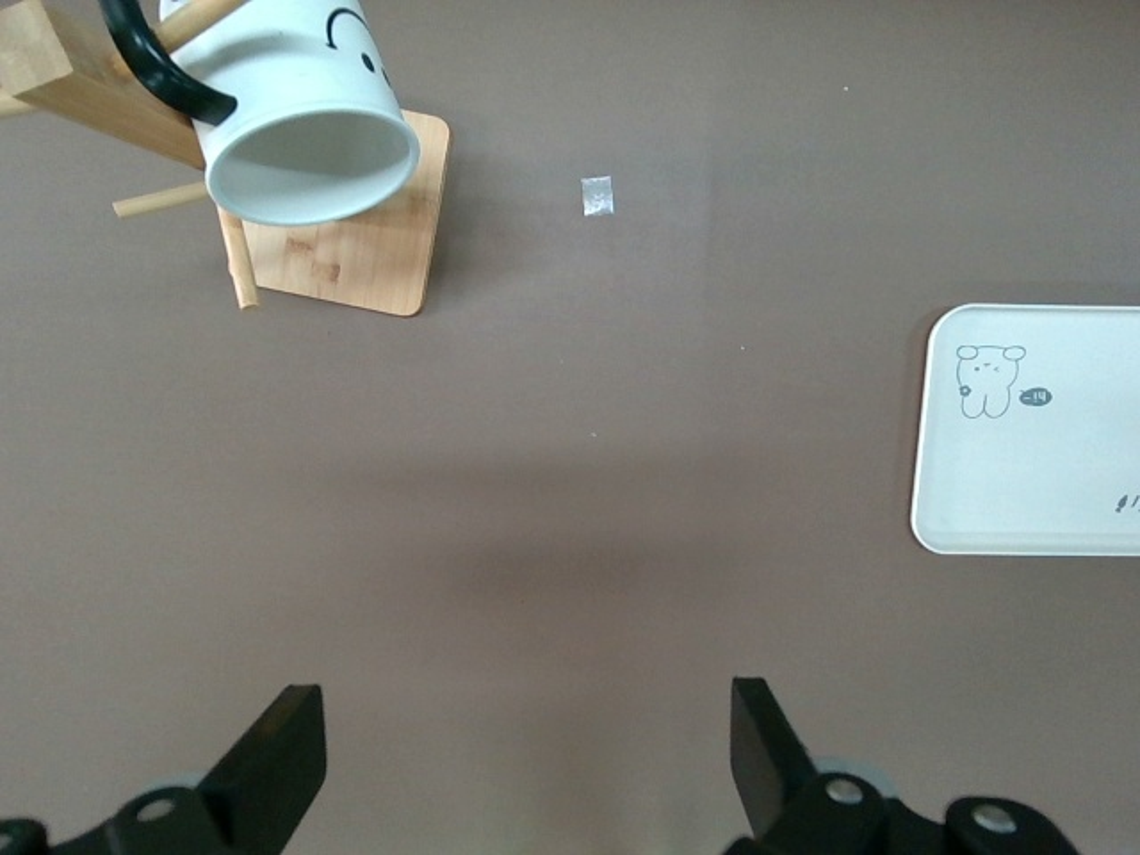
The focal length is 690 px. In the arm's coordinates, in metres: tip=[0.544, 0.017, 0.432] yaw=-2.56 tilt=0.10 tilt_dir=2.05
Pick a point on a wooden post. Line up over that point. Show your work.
Wooden post: at (54, 57)
Spot straight below the gripper: (568, 411)
Gap right in the image ≈ -0.166 m
Gap up in the image ≈ 0.179 m
Image right, in the arm's axes = (cos(yaw), sin(yaw)) = (cos(-2.56), sin(-2.56)) = (-0.836, -0.549)
Image up, in the arm's axes = (-sin(yaw), cos(yaw)) = (0.549, -0.836)
Move = gap right · image right + gap up · image up = -0.166 · (-0.836, -0.549) + 0.179 · (0.549, -0.836) = (0.237, -0.059) m
Goal = tip + move = (0.544, 0.017) + (0.237, -0.059) = (0.781, -0.042) m
Length of the move = √(0.237² + (-0.059)²) = 0.244 m
Lined up before moving (within 0.02 m)? 0.244 ≥ 0.02, so no
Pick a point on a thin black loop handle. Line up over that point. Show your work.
Thin black loop handle: at (148, 61)
Spot straight below the gripper: (568, 411)
Gap right in the image ≈ -0.142 m
Gap up in the image ≈ 0.182 m
Image right, in the arm's axes = (cos(yaw), sin(yaw)) = (cos(-2.56), sin(-2.56)) = (-0.836, -0.549)
Image up, in the arm's axes = (-sin(yaw), cos(yaw)) = (0.549, -0.836)
Move = gap right · image right + gap up · image up = -0.142 · (-0.836, -0.549) + 0.182 · (0.549, -0.836) = (0.219, -0.074) m
Goal = tip + move = (0.544, 0.017) + (0.219, -0.074) = (0.763, -0.057) m
Length of the move = √(0.219² + (-0.074)²) = 0.231 m
Lined up before moving (within 0.02 m)? 0.231 ≥ 0.02, so no
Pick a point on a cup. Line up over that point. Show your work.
Cup: at (282, 88)
Spot straight below the gripper: (568, 411)
Gap right in the image ≈ -0.104 m
Gap up in the image ≈ 0.179 m
Image right, in the arm's axes = (cos(yaw), sin(yaw)) = (cos(-2.56), sin(-2.56)) = (-0.836, -0.549)
Image up, in the arm's axes = (-sin(yaw), cos(yaw)) = (0.549, -0.836)
Move = gap right · image right + gap up · image up = -0.104 · (-0.836, -0.549) + 0.179 · (0.549, -0.836) = (0.185, -0.093) m
Goal = tip + move = (0.544, 0.017) + (0.185, -0.093) = (0.729, -0.076) m
Length of the move = √(0.185² + (-0.093)²) = 0.207 m
Lined up before moving (within 0.02 m)? 0.207 ≥ 0.02, so no
